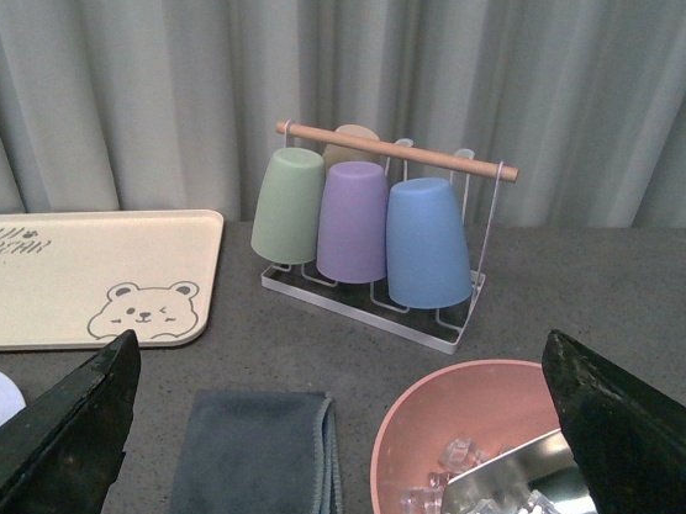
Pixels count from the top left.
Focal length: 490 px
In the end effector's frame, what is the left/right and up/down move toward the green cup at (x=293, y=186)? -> 8mm to the left, then 134mm down
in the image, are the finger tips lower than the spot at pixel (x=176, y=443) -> no
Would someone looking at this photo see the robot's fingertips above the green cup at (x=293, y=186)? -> no
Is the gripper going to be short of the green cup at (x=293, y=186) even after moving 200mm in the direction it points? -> yes
